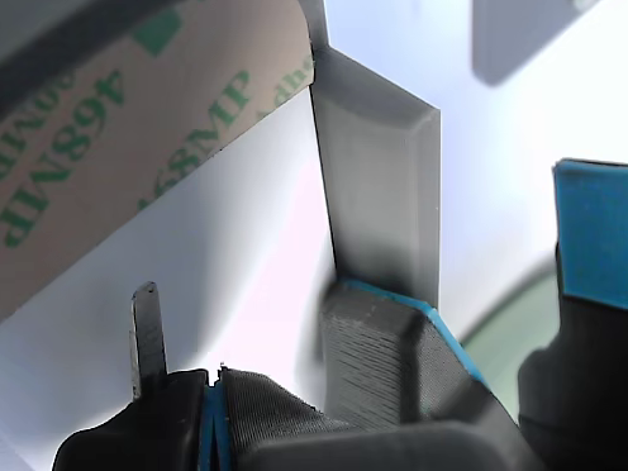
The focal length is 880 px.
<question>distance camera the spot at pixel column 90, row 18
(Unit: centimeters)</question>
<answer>It's about 6.9 cm away.</answer>
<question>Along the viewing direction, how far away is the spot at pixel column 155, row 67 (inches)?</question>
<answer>Looks like 3.8 in.</answer>
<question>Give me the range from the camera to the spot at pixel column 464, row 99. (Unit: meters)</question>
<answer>Around 0.363 m.</answer>
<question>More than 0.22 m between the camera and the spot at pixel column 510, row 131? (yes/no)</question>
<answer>yes</answer>
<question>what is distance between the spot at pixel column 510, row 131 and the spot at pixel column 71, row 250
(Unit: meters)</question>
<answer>I'd say 0.338 m.</answer>
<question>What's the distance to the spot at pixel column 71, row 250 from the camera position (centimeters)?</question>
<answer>Around 10.3 cm.</answer>
